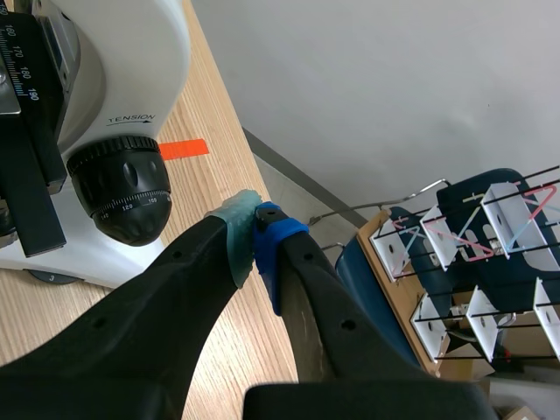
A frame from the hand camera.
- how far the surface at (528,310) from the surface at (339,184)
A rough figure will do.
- About 0.80 m
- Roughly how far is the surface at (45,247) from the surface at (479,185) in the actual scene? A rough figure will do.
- About 1.09 m
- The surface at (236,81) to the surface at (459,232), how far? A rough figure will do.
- About 0.87 m
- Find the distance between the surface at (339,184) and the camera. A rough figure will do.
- About 1.49 m
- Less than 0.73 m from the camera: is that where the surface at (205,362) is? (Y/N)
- Y
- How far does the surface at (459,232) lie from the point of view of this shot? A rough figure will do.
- About 1.05 m
